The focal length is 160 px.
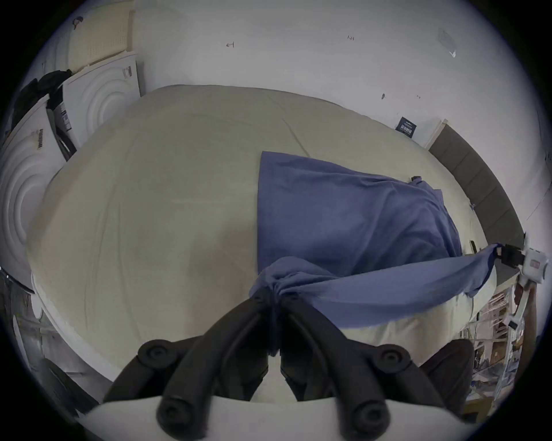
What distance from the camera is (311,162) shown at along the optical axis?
30.9cm

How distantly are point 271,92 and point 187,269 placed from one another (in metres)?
0.905

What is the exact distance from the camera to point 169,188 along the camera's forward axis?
23.1 cm

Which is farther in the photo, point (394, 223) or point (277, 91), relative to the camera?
point (277, 91)

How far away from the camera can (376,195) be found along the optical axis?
296mm

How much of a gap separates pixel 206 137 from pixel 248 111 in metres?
0.205

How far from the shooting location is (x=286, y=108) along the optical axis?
52.1 cm

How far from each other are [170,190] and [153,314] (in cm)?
18.9

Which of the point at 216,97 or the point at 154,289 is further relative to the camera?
the point at 216,97

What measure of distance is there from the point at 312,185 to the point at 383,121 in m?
1.103

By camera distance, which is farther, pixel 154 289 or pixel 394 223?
pixel 394 223

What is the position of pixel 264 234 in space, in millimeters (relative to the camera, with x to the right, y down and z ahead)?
(-16, 18, 218)

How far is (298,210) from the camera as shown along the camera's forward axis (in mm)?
247

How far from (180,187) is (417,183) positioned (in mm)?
600

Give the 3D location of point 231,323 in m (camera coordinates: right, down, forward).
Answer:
(-0.022, 0.049, 0.066)

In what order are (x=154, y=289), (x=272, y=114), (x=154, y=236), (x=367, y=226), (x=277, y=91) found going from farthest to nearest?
(x=277, y=91) → (x=272, y=114) → (x=367, y=226) → (x=154, y=236) → (x=154, y=289)

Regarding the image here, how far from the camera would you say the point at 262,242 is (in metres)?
0.212

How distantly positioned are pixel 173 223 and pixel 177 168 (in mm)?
123

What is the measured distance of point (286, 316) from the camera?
8.2cm

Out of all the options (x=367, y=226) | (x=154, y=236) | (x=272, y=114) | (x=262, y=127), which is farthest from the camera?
(x=272, y=114)

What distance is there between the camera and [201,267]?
0.181 m

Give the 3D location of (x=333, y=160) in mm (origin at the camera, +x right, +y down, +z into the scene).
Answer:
(131, -141, 345)

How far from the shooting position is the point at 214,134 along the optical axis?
12.99 inches
